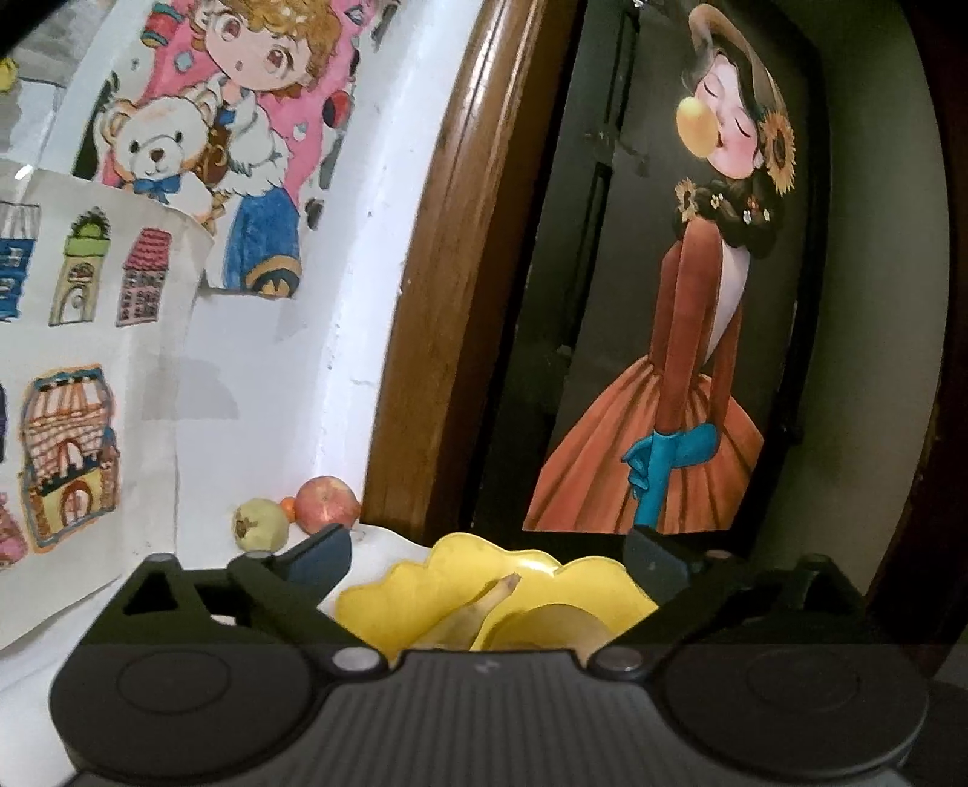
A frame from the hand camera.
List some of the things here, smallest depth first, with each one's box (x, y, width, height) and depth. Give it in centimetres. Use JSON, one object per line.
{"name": "yellow scalloped bowl", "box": [335, 533, 322, 127], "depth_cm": 22.5}
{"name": "banana", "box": [409, 573, 111, 77], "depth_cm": 25.5}
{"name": "red apple", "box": [295, 476, 66, 58], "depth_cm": 41.3}
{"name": "round yellow fruit", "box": [676, 96, 43, 63], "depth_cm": 66.2}
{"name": "cartoon poster", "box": [524, 4, 274, 530], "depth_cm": 81.4}

